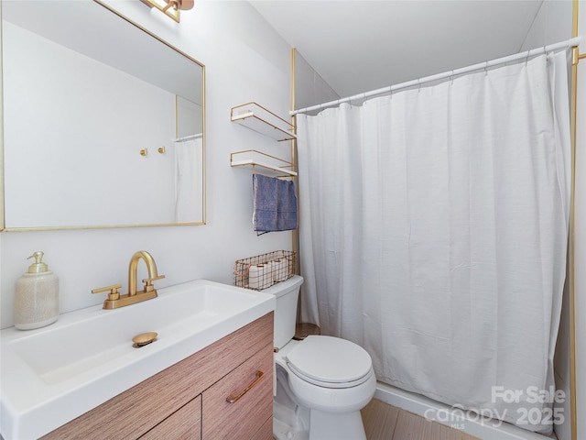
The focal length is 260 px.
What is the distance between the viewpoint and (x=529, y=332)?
1244mm

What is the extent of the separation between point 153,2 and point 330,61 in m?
1.46

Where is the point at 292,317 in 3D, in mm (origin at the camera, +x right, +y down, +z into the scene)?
(-3, 573, 1514)

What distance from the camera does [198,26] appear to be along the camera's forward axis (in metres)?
1.25

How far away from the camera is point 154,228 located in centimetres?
105

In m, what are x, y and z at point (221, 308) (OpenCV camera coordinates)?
(-0.30, 0.36, 1.06)

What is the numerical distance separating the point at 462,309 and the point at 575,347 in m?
0.43

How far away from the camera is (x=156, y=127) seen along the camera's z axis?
1.07 metres

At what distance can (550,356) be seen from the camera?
48.0 inches

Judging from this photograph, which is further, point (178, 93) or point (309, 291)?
point (309, 291)

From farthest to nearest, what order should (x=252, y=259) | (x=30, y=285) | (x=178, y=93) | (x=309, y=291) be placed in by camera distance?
(x=309, y=291), (x=252, y=259), (x=178, y=93), (x=30, y=285)

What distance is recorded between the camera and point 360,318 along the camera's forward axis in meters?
1.72

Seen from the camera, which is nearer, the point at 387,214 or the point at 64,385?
the point at 64,385

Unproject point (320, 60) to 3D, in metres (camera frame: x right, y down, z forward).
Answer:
(0.23, -1.30, 2.10)

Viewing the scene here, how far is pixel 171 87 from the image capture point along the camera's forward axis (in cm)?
113

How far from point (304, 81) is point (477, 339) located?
6.91 ft

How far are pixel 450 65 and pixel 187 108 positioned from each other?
7.24ft

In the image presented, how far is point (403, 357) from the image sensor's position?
1.54 m

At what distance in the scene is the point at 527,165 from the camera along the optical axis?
1.24 metres

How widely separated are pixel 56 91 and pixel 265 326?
1018mm

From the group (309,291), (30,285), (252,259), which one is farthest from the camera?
(309,291)

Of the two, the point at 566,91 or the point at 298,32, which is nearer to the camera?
the point at 566,91
